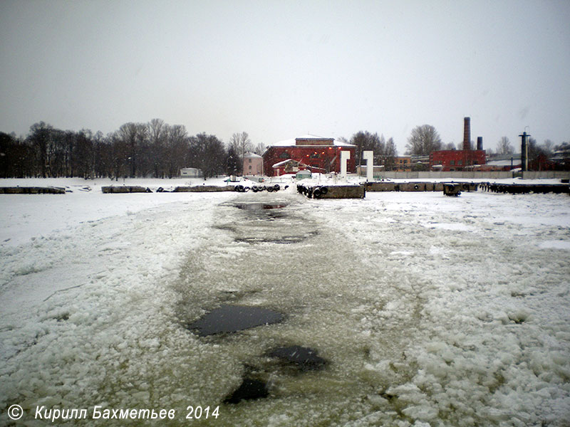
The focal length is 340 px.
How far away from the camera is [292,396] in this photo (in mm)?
2928

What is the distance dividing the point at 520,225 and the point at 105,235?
1376 centimetres

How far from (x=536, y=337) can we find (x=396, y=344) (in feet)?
4.85

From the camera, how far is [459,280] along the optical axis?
19.0 feet

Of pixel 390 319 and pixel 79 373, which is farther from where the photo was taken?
pixel 390 319

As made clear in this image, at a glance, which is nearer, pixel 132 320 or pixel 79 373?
pixel 79 373

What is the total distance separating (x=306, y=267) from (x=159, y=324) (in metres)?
3.43

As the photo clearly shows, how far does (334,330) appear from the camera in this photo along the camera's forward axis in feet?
13.8

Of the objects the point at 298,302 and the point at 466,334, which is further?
the point at 298,302

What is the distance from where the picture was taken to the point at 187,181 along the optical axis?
68.3 metres

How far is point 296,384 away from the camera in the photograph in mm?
3090

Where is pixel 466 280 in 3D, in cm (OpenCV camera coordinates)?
(304, 113, 577)

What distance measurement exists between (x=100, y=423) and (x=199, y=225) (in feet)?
34.0

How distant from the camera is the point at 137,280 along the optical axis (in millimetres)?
5930

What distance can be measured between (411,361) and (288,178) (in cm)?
5641

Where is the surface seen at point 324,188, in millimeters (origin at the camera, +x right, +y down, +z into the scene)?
(3150, -1958, 27375)

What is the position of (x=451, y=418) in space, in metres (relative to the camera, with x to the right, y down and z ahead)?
(1.26, 1.55, 2.60)

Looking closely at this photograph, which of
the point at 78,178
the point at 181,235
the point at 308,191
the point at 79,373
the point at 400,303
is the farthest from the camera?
the point at 78,178

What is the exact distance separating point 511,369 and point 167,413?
303 centimetres

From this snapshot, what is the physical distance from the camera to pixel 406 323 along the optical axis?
4.29 m

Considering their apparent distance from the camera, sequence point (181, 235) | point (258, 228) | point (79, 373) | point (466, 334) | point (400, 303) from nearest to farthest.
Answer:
point (79, 373)
point (466, 334)
point (400, 303)
point (181, 235)
point (258, 228)

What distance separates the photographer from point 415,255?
7.77m

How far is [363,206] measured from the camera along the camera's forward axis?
2053cm
